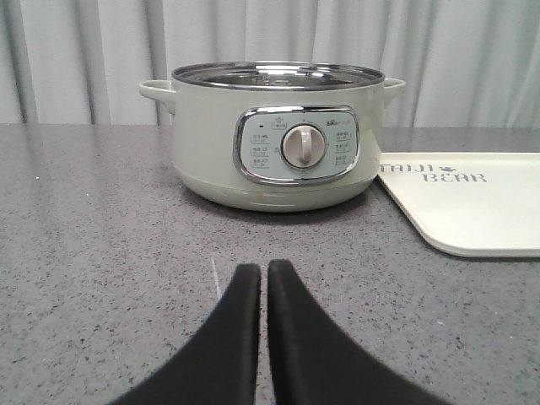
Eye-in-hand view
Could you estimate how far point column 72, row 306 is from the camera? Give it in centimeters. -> 30.1
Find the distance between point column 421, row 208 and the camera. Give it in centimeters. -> 44.2
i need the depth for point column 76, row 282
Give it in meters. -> 0.328
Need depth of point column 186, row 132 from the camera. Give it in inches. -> 16.7
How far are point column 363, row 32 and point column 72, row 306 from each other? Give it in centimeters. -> 67.2
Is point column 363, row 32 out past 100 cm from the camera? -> no
